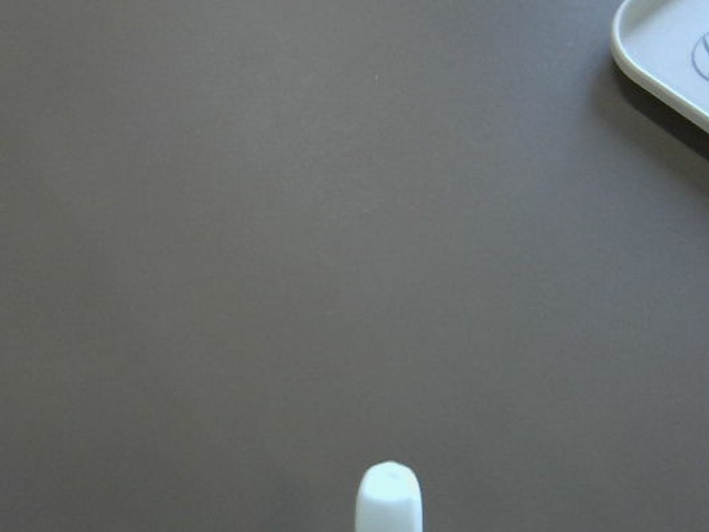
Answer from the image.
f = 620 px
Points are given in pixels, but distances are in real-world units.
### How far are the point at (538, 451) and the point at (208, 289) from each other?
Approximately 15.0 cm.

### From the camera, how far is the point at (56, 297)?
Around 27.6 cm.

### From where this photo was taken, how far away is the point at (551, 18)?
31.7 cm, roughly.

### Find the depth of the point at (538, 451).
Roughly 22.9 cm.

### Please estimate how far the point at (424, 382) lies from the point at (54, 30).
~28.9 cm

### Checking: how far is the point at (54, 30) from my camera right now?
Around 34.9 cm.

### what is distance of the point at (208, 289) to the camera
Roughly 27.0 cm.

